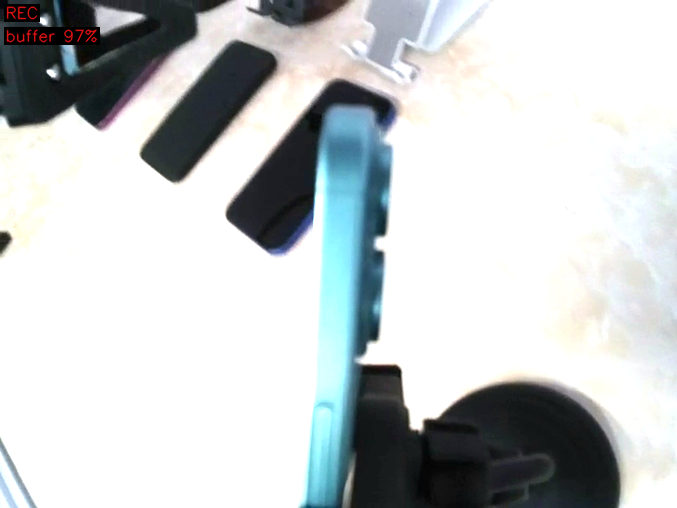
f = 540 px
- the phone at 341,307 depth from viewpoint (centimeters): 8
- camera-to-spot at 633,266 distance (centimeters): 30
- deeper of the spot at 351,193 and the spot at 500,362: spot at 500,362
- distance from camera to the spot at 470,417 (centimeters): 29
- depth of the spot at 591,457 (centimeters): 26
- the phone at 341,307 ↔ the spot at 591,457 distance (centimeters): 24
